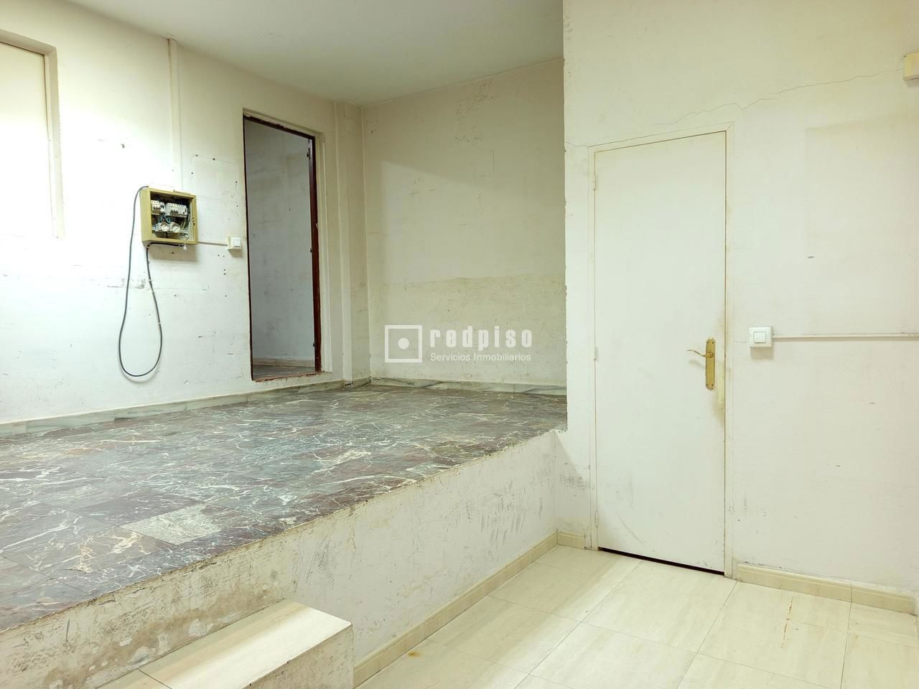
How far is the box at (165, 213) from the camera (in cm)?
428.6
